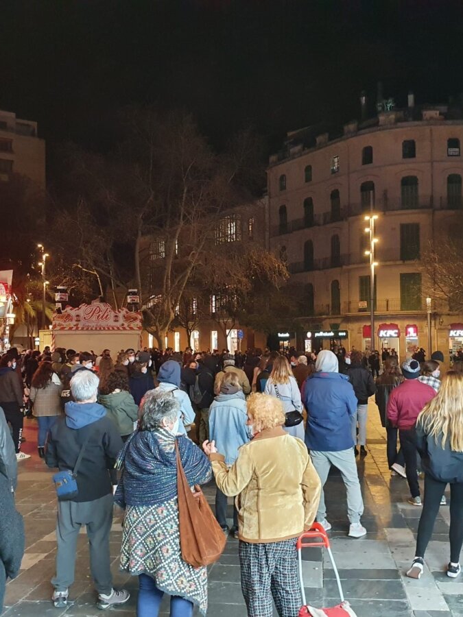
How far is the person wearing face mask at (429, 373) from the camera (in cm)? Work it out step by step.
Endpoints: (435, 361), (435, 391)
Real size ≈ 34.4 cm
Size in the image = 391 - 361 = 30 px
Focal length ≈ 630 px
Distance from the camera = focal length * real size / size in the image = 630 * 34.4 / 30 = 722.4 cm
